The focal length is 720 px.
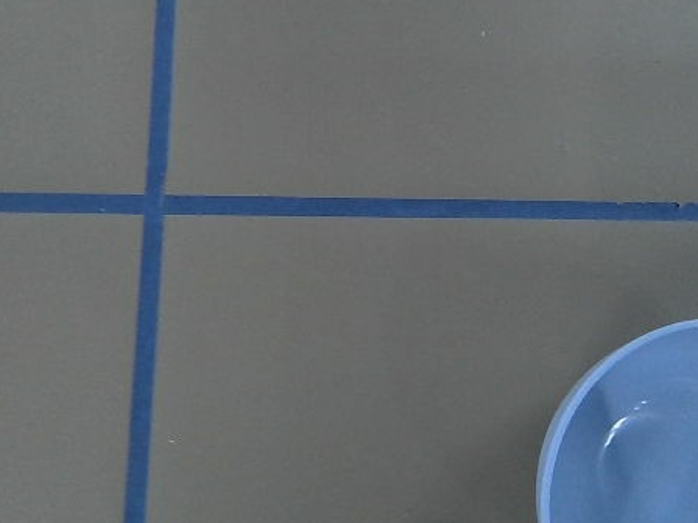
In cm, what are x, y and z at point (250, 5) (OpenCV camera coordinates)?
(-5.1, -13.3, 37.3)

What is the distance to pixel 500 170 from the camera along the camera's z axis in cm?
36.7

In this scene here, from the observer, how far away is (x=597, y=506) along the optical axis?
33.8 centimetres

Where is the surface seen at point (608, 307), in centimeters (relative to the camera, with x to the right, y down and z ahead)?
(13.2, 2.3, 36.2)

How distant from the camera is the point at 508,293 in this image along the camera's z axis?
0.36 metres

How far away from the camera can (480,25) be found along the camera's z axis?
1.229 feet

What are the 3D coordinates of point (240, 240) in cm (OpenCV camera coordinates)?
(-5.3, -1.1, 36.2)

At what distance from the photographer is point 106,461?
0.35 meters

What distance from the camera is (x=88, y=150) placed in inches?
14.36

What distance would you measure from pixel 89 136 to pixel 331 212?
0.411ft

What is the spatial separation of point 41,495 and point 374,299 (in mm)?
180

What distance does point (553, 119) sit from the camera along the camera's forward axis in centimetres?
37.0

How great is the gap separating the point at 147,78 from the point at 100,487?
200 mm

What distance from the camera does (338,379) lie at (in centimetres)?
35.6

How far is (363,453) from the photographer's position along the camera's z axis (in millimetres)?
353

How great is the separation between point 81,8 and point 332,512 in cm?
28.1

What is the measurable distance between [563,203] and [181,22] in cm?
21.7

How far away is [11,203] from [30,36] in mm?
85
